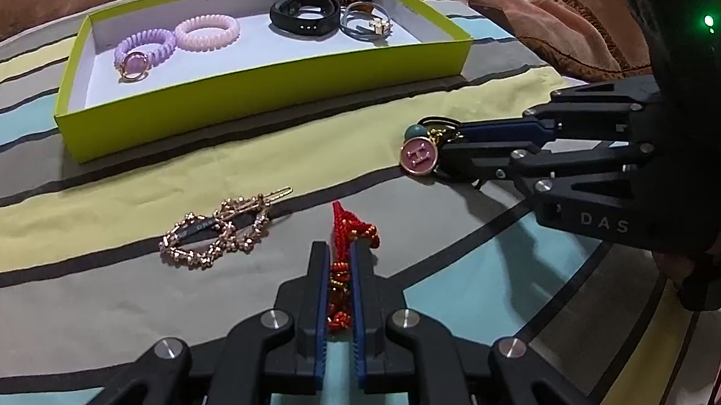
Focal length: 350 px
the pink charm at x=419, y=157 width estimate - 20 millimeters
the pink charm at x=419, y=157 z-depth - 174 millimeters
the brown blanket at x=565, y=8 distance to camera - 643 millimeters
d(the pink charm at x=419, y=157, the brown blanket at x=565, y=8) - 786 millimeters
